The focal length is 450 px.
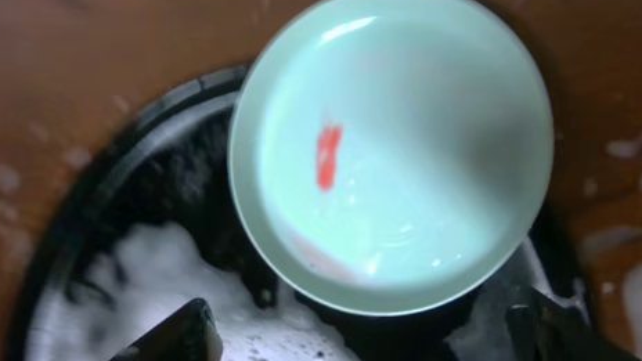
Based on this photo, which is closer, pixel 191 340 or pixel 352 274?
pixel 191 340

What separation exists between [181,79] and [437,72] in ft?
0.63

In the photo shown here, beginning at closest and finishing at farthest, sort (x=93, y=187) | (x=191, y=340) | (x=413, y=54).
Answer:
1. (x=191, y=340)
2. (x=413, y=54)
3. (x=93, y=187)

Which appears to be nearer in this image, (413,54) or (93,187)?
(413,54)

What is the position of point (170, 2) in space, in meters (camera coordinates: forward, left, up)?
(0.368, 0.122, 0.146)

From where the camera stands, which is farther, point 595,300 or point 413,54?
point 413,54

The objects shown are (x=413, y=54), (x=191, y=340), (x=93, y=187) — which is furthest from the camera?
(x=93, y=187)

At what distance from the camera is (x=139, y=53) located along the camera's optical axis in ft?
1.19

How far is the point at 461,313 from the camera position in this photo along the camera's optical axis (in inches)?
9.62

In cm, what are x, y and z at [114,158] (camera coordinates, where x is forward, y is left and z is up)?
(33.7, 15.1, 1.7)

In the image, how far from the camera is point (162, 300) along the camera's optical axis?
299 millimetres

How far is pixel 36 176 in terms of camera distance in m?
0.36

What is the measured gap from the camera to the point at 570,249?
23.7 cm

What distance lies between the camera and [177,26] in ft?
1.18

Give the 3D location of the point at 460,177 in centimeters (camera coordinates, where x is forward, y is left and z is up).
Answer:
(25.8, -8.2, 0.2)

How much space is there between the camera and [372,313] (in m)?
0.25

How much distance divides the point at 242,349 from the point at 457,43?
0.23 m

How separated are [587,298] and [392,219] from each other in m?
0.11

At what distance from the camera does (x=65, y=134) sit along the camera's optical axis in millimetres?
364

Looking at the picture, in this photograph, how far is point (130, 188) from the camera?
12.87 inches

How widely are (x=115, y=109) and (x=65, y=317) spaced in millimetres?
153

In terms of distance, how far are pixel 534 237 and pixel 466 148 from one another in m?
0.06

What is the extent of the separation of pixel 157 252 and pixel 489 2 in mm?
278
